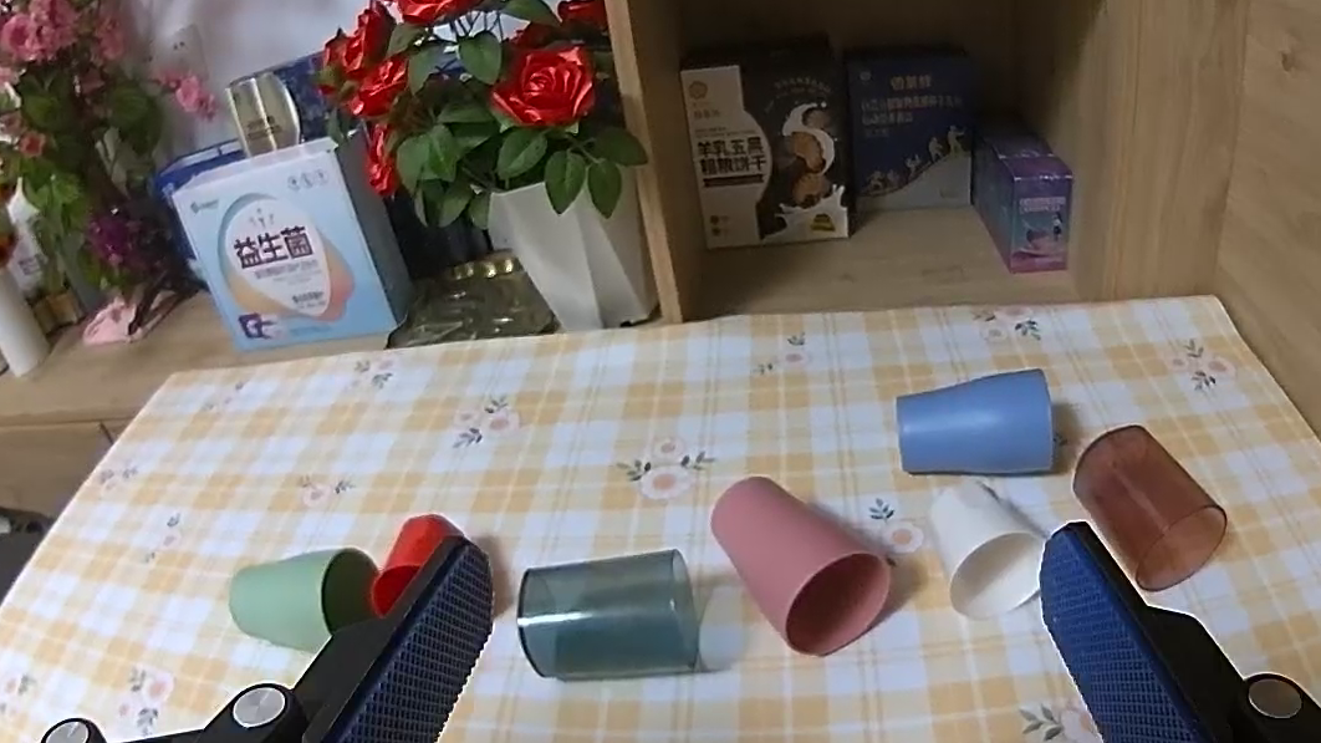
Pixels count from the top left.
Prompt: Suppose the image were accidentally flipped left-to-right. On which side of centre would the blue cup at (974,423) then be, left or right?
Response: Left

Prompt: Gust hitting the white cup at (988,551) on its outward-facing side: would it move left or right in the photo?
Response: Left

